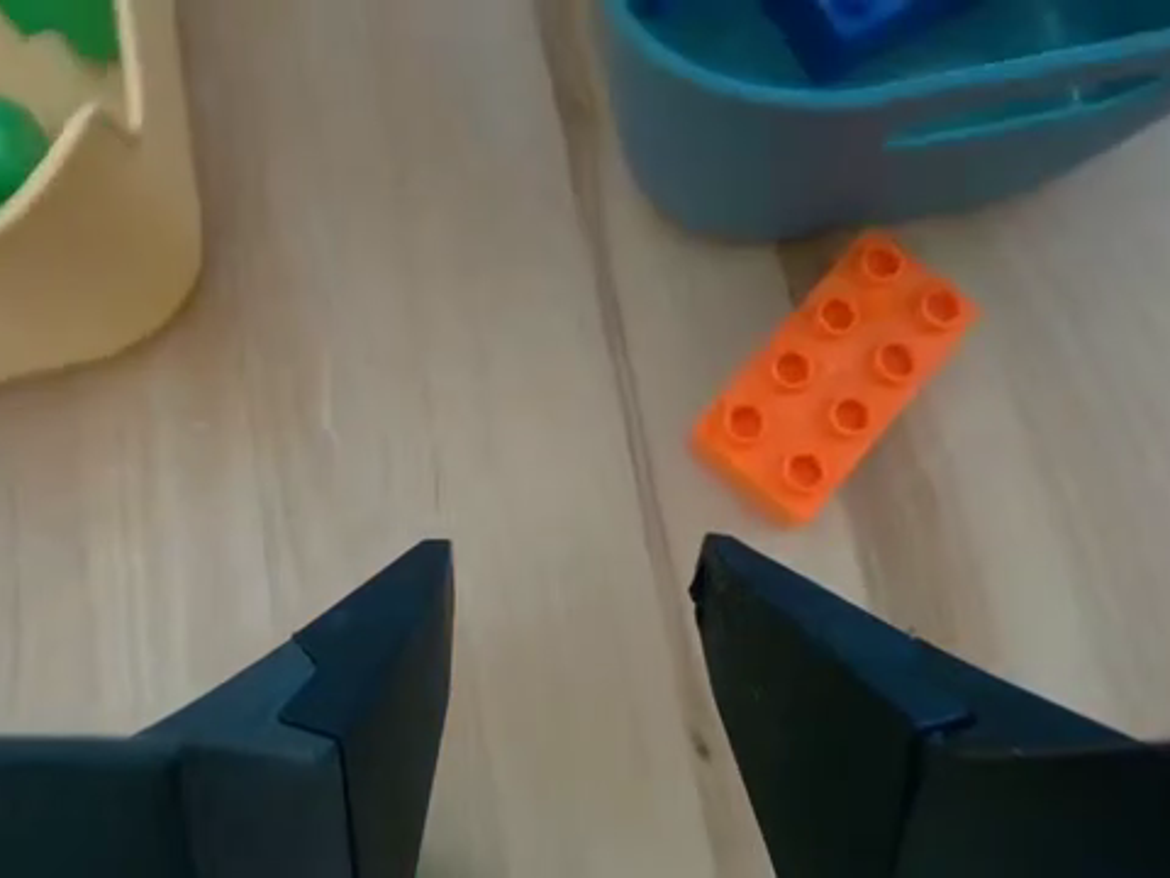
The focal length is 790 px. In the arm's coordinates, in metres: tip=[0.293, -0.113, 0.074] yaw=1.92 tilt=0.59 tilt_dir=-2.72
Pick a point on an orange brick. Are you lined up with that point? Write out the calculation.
Orange brick: at (837, 379)
Going straight down, the gripper lands at: (565, 606)
Offset right in the picture ≈ 0.063 m
Offset up in the picture ≈ 0.050 m
Picture right, in the arm's axes = (cos(yaw), sin(yaw)) = (cos(1.92), sin(1.92)) = (-0.342, 0.940)
Picture up, in the arm's axes = (-sin(yaw), cos(yaw)) = (-0.940, -0.342)
Move = offset right × picture right + offset up × picture up = 0.063 × (-0.342, 0.940) + 0.050 × (-0.940, -0.342) = (-0.069, 0.042) m
Goal = tip + move = (0.293, -0.113) + (-0.069, 0.042) = (0.224, -0.071) m
Distance to move = √((-0.069)² + 0.042²) = 0.081 m
Lined up (within 0.02 m)? 0.081 ≥ 0.02, so no
